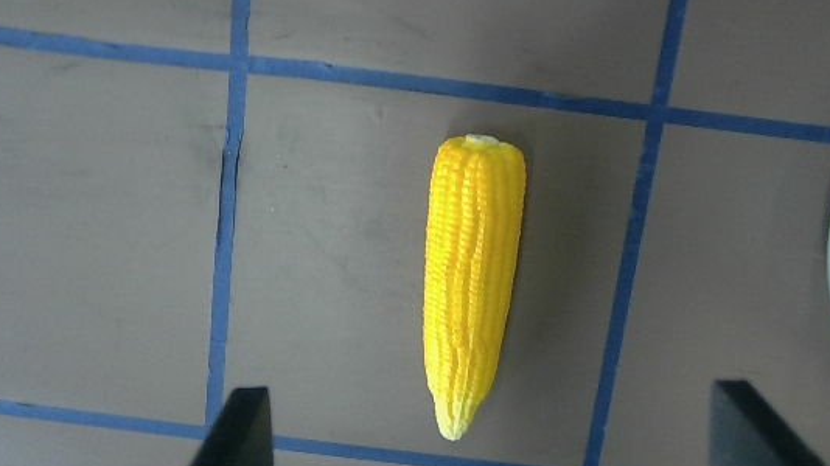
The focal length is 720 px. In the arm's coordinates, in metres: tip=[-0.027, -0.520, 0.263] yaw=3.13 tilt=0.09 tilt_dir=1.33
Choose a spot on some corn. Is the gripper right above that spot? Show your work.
Corn: at (477, 176)
Where the gripper would land: (460, 174)
Offset right in the image ≈ 0.009 m
Offset up in the image ≈ 0.000 m
Image right, in the arm's axes = (cos(yaw), sin(yaw)) = (cos(3.13), sin(3.13)) = (-1.000, 0.012)
Image up, in the arm's axes = (-sin(yaw), cos(yaw)) = (-0.012, -1.000)
Move = offset right × image right + offset up × image up = 0.009 × (-1.000, 0.012) + 0.000 × (-0.012, -1.000) = (-0.009, 0.000) m
Goal = tip + move = (-0.027, -0.520) + (-0.009, 0.000) = (-0.036, -0.520) m
Length of the move = √((-0.009)² + 0.000²) = 0.009 m
Lined up (within 0.02 m)? 0.009 < 0.02, so yes
